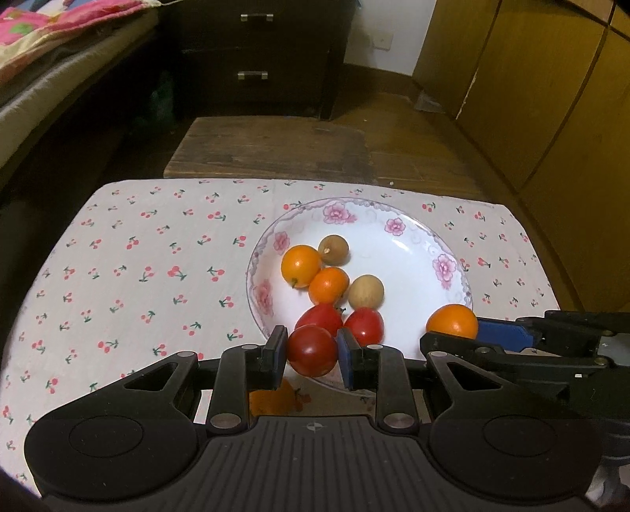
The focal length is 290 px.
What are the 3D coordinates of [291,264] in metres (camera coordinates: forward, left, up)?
(0.227, 0.017, 0.001)

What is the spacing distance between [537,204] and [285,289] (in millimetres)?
762

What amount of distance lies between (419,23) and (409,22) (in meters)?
0.05

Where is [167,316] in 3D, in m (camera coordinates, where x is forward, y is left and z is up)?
(0.217, 0.120, -0.042)

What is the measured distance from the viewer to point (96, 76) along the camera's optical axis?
0.34 meters

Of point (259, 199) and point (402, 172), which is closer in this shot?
point (259, 199)

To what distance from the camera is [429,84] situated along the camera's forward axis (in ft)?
3.35

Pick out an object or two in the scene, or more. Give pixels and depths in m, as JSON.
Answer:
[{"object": "red cherry tomato", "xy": [312, 350], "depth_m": 0.139}, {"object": "dark drawer chest", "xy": [256, 51], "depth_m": 0.692}, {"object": "flowered plate", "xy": [440, 252], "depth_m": 0.259}, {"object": "low wooden stool", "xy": [272, 145], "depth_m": 0.380}, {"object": "brown longan", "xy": [334, 250], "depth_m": 0.249}, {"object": "white tablecloth", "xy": [130, 256], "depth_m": 0.246}]

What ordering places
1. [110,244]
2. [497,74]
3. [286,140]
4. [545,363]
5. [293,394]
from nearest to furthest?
[545,363]
[293,394]
[110,244]
[286,140]
[497,74]

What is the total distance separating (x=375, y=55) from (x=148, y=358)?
1.40m

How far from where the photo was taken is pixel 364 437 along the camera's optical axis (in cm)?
5.5

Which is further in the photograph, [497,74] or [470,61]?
[470,61]

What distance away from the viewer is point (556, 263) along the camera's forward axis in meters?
0.57

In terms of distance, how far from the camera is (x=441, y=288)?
24.9 centimetres

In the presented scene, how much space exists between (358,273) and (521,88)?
82.4cm

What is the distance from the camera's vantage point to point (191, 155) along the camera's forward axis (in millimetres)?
349

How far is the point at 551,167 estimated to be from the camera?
0.55 metres

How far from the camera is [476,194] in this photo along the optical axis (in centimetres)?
83.5
